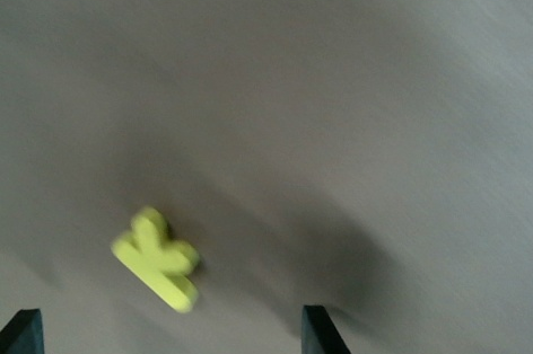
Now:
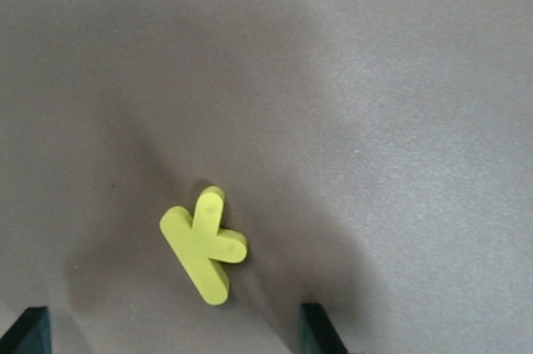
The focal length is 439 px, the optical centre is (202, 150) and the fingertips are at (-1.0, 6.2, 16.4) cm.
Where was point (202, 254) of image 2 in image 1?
[155, 268]
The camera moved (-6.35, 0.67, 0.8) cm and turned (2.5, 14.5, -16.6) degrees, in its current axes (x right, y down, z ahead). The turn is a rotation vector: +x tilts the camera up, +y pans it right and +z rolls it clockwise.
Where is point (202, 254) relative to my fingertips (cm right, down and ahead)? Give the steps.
Match in image 1: (155, 268)
Lens distortion: small
With the camera's turn undone = (155, 268) rotated by (-2.5, -14.5, 16.6) degrees = (-2, 261)
Disparity in x = -2 - 202 = -204 px
Pixels from centre = -2 - 202 = -204 px
Depth = (focal length * move right - pixels from centre * move ahead) / disparity = (439 * (-6.35) - (-204) * 0.8) / (-204) = (-2787.65 - (-163.2)) / (-204) = -2624.45 / (-204) = 12.9 cm
Right of the camera = (x - centre x) * depth / focal length = (202 - 202) * 12.9 / 439 = 0.0 cm
Down from the camera = (y - centre y) * depth / focal length = (254 - 150) * 12.9 / 439 = 3.1 cm
Offset = (right, down, depth) - fingertips = (0.0, 3.1, 12.9) - (-1.0, 6.2, 16.4) = (1.0, -3.1, -3.5) cm
Would closing now pinch that exact spot? no
